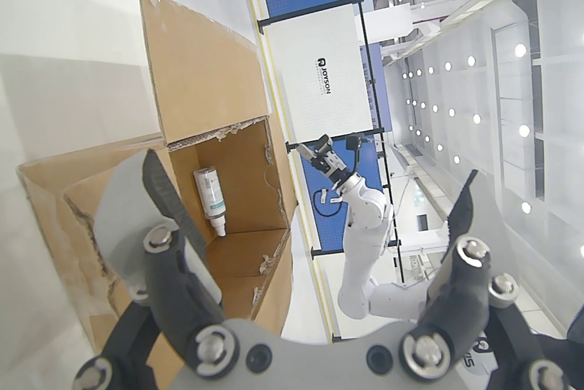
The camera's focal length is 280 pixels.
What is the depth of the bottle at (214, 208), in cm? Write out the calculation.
True size ≈ 13.6 cm
Opposite edges: (204, 168), (221, 236)
Size in the image = √((221 − 204)² + (236 − 168)²) = 70 px
Distance = focal length × true size / size in the image = 280 × 13.6 / 70 = 54.4 cm
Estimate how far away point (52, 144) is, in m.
0.274
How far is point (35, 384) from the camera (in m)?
0.208
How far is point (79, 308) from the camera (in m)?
0.252
